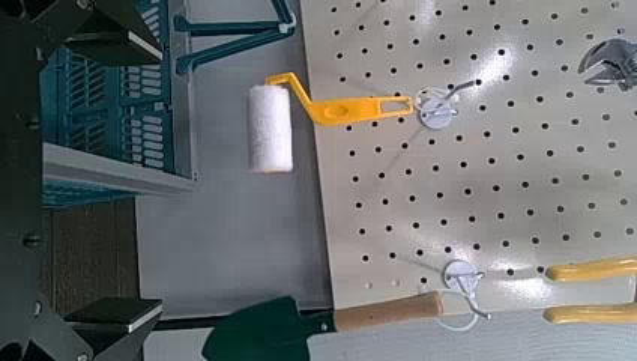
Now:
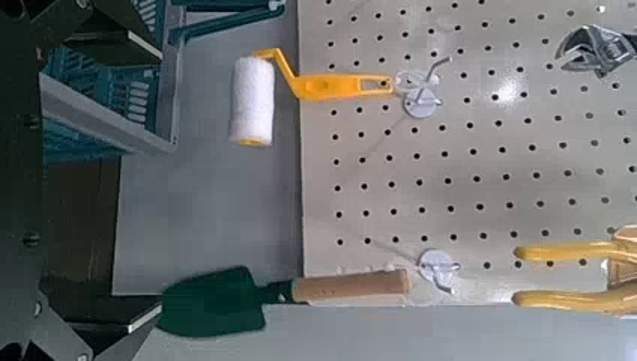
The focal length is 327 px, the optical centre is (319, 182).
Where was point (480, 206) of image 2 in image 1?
[501, 215]
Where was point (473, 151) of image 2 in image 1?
[492, 160]
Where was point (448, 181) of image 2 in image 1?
[468, 191]
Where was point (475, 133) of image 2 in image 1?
[493, 141]
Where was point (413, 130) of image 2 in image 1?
[431, 142]
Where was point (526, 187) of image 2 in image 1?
[545, 193]
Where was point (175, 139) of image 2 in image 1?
[195, 174]
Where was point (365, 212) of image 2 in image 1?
[388, 227]
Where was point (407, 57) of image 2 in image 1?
[420, 66]
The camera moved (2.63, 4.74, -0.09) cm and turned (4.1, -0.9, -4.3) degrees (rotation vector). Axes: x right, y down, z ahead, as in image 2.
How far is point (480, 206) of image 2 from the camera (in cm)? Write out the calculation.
In image 1: (501, 215)
Lens distortion: small
Without the rotation = (501, 215) rotated by (-4.1, 0.9, 4.3) degrees = (506, 253)
Disparity in y = 253 - 206 = 47 px
Pixels from centre = 253 - 182 = 71 px
Depth = (focal length * move down - pixels from centre * move ahead) / disparity = (327 * 4.74 - 71 * (-0.09)) / 47 = (1549.98 - (-6.39)) / 47 = 1556.37 / 47 = 33.1 cm
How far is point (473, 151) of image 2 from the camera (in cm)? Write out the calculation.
In image 1: (492, 160)
Lens distortion: small
Without the rotation = (492, 160) rotated by (-4.1, 0.9, 4.3) degrees = (499, 197)
Disparity in y = 197 - 151 = 46 px
Pixels from centre = 197 - 182 = 15 px
Depth = (focal length * move down - pixels from centre * move ahead) / disparity = (327 * 4.74 - 15 * (-0.09)) / 46 = (1549.98 - (-1.35)) / 46 = 1551.33 / 46 = 33.7 cm
